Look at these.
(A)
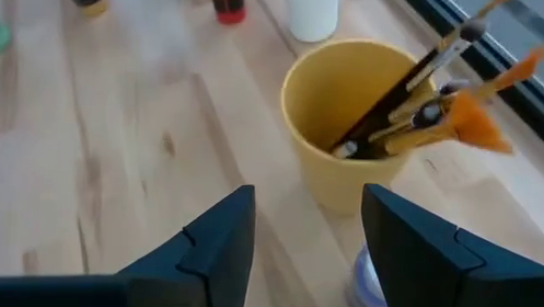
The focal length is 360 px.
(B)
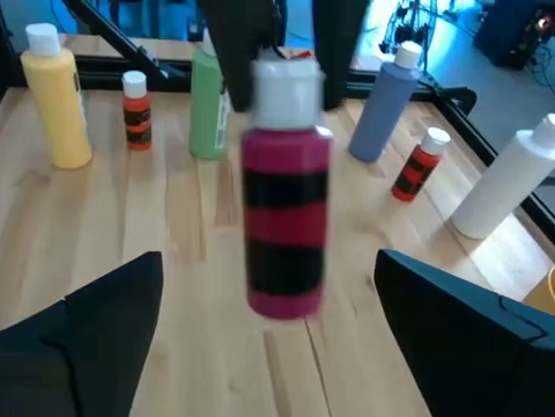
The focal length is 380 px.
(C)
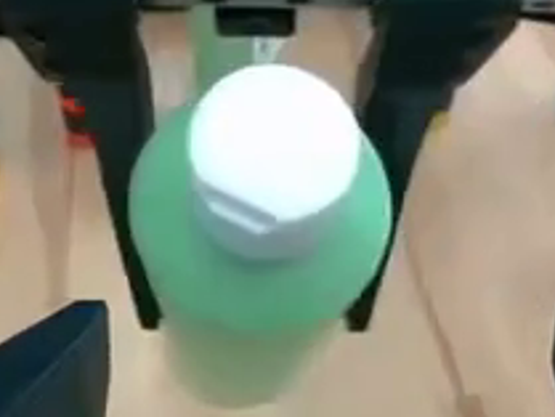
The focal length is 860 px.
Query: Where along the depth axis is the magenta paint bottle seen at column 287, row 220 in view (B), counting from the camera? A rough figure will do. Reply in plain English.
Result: Roughly 0.13m.
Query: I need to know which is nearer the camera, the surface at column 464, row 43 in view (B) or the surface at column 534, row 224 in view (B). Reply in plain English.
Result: That's the surface at column 534, row 224 in view (B).
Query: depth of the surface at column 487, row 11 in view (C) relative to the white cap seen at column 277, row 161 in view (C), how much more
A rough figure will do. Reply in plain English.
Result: by 0.05m
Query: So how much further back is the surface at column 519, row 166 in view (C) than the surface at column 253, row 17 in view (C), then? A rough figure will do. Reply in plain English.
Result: 0.31m more distance.
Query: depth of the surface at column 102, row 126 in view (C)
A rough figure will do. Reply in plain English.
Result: Depth: 0.19m.
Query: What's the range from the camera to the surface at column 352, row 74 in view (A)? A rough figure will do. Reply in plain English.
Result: 0.22m, roughly.
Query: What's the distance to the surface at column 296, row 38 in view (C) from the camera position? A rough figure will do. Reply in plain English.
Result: Somewhere near 0.61m.
